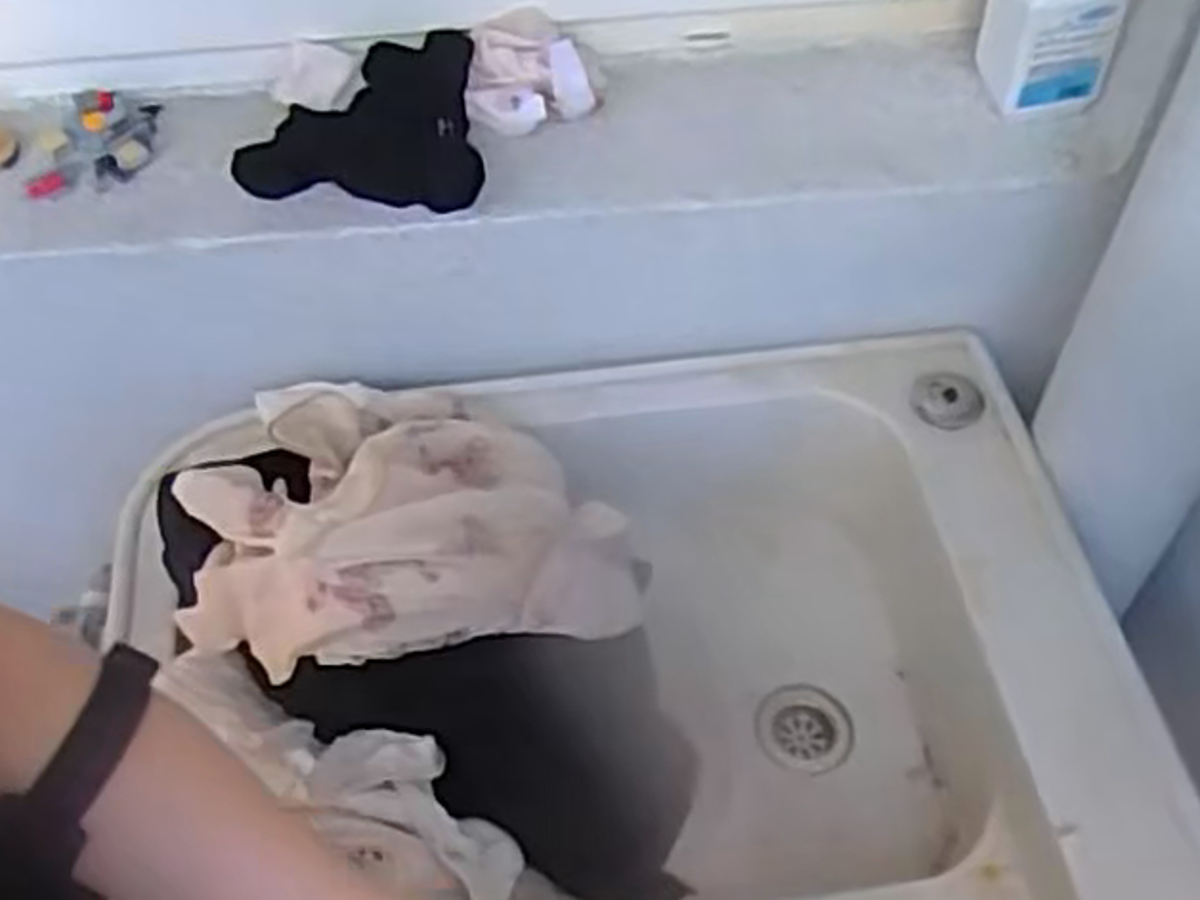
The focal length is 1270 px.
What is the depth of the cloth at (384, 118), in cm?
81.0
